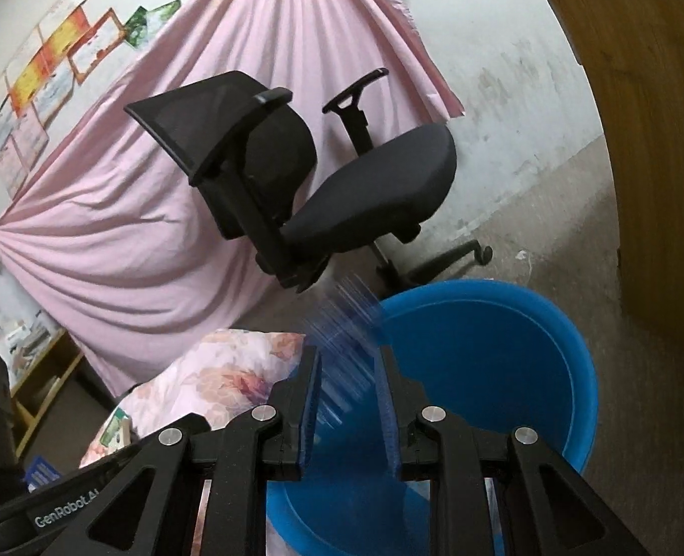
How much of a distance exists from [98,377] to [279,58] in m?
1.635

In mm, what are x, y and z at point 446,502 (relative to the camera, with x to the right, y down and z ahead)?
(20, 44, 46)

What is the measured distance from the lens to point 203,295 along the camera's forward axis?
1.026 m

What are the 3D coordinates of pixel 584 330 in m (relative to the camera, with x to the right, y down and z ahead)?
(0.598, 0.131, 0.578)

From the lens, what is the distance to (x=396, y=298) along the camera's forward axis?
1.062ft

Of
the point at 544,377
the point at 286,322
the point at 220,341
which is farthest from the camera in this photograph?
the point at 286,322

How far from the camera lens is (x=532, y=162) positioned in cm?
110.2

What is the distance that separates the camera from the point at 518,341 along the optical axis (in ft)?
0.745

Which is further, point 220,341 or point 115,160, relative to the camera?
point 115,160

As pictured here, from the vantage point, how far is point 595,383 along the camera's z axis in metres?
0.133

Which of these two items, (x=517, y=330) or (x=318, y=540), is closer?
(x=318, y=540)

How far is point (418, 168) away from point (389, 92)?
59.4cm

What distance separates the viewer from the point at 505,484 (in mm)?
57

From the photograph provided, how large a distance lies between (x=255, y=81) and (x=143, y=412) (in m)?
0.914

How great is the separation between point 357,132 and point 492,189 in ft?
2.117

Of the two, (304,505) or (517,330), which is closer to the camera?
(304,505)

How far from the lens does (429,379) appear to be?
335 mm

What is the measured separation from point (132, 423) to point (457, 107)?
3.655 feet

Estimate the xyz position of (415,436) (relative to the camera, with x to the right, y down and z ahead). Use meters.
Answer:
(0.019, 0.042, 0.072)

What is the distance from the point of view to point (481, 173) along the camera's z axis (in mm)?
1091

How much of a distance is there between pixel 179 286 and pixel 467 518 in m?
1.137

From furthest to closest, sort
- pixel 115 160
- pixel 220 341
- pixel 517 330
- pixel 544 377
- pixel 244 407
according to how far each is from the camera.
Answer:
pixel 115 160 > pixel 220 341 > pixel 244 407 > pixel 517 330 > pixel 544 377

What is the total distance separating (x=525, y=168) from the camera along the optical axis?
3.636ft
